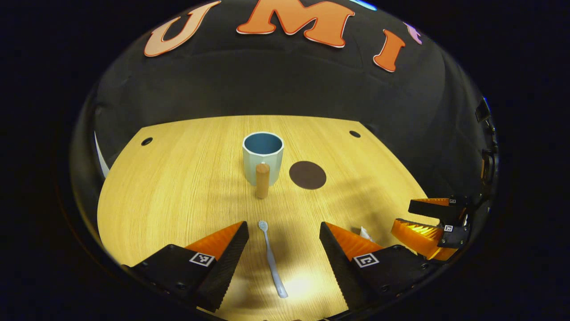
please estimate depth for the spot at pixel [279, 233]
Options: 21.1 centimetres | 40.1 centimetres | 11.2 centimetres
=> 21.1 centimetres
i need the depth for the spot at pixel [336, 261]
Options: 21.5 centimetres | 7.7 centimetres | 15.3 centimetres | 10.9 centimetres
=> 7.7 centimetres
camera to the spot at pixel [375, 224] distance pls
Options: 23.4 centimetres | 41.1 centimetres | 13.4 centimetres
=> 23.4 centimetres
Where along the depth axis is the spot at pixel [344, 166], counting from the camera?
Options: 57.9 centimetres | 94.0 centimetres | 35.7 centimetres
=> 35.7 centimetres
